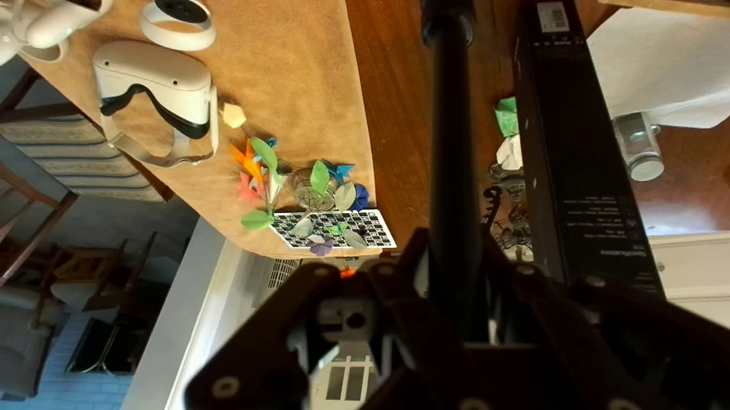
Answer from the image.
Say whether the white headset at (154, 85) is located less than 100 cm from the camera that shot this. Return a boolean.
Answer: True
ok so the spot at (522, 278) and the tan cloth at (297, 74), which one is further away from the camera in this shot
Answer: tan cloth at (297, 74)
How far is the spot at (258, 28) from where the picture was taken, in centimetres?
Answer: 60.1
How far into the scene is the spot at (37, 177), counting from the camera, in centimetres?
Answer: 171.2
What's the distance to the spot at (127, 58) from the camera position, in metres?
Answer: 0.592
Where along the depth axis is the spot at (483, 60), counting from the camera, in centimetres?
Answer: 60.6
